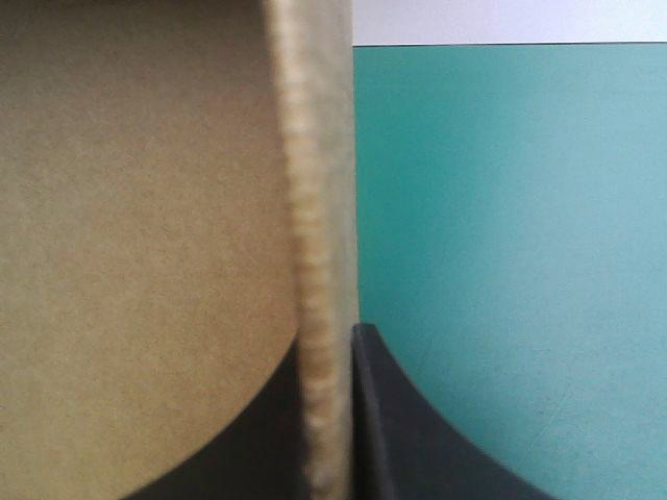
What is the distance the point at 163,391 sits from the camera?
18.9 cm

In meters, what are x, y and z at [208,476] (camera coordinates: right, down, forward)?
(-0.015, 0.030, 0.063)

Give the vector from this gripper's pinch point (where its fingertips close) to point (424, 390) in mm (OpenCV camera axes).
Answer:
(61, 80, 229)

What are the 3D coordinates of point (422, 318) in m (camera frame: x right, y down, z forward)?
(0.066, 0.067, 0.375)

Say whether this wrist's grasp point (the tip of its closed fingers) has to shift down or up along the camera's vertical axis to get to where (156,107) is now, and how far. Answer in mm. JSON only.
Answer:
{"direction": "up", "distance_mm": 71}

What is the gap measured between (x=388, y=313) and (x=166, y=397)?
223 millimetres

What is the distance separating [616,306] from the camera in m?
0.335

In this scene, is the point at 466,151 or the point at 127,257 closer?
the point at 127,257

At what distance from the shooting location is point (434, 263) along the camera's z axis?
394mm

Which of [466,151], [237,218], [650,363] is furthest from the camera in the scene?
[466,151]

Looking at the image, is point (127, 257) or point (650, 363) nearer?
point (127, 257)

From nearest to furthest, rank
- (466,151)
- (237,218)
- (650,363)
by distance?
1. (237,218)
2. (650,363)
3. (466,151)

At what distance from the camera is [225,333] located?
0.180 m

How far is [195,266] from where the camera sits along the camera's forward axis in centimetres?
17.7

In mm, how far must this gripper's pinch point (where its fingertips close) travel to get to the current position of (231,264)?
66

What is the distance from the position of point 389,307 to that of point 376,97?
0.722 feet

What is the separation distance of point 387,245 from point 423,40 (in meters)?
0.244

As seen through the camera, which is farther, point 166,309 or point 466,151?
point 466,151

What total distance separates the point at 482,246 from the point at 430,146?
0.109 meters

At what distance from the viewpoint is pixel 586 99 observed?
1.384 feet

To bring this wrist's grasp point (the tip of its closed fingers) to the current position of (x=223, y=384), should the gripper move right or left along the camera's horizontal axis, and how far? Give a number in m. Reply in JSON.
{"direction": "left", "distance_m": 0.040}

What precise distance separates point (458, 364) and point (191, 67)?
270 mm

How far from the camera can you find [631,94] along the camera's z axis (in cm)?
41.0

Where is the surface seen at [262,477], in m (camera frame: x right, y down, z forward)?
(-0.009, 0.030, 0.063)

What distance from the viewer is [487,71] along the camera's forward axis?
0.473 meters

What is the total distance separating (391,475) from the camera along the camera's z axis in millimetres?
64

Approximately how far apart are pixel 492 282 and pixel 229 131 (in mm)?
263
